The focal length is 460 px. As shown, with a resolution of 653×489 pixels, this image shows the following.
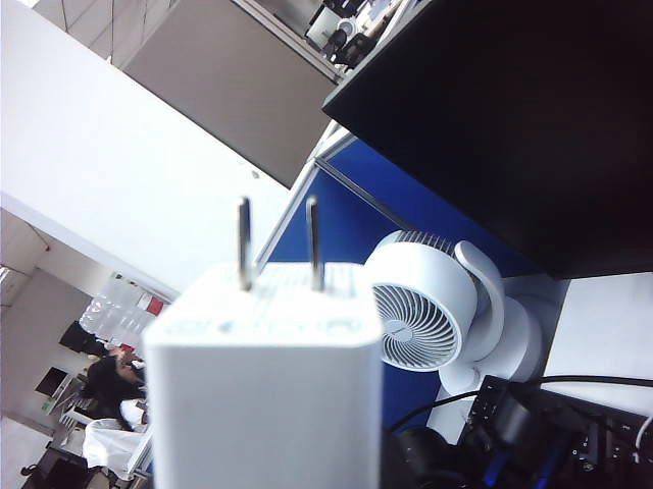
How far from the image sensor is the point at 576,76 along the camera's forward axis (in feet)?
1.016

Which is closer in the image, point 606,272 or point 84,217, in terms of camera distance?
point 606,272

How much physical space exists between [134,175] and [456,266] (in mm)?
1469

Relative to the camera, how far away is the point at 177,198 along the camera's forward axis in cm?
184.5

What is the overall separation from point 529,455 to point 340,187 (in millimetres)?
621

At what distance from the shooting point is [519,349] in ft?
2.398

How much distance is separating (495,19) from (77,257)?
495.9 cm

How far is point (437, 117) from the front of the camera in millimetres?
403

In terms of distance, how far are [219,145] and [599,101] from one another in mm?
1766

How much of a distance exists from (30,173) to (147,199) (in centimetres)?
39.5

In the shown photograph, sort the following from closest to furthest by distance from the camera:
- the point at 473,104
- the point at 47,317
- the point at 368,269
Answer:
1. the point at 473,104
2. the point at 368,269
3. the point at 47,317

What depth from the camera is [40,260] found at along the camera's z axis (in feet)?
14.508

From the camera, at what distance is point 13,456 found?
420.5cm

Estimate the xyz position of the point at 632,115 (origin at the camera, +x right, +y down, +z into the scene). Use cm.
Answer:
(20.6, -8.8, 32.0)

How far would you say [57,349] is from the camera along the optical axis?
14.461 feet

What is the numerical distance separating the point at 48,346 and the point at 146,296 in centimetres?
310.9

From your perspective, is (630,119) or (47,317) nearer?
(630,119)

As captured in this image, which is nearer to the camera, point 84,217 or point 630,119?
point 630,119

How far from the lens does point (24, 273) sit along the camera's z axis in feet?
14.315

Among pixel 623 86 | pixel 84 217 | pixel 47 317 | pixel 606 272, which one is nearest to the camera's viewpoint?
pixel 623 86

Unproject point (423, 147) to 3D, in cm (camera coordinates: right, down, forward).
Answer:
(8.8, -9.2, 44.7)

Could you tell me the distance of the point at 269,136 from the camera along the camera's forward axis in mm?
2015

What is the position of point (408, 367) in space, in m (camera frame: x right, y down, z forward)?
(0.125, 0.203, 0.759)
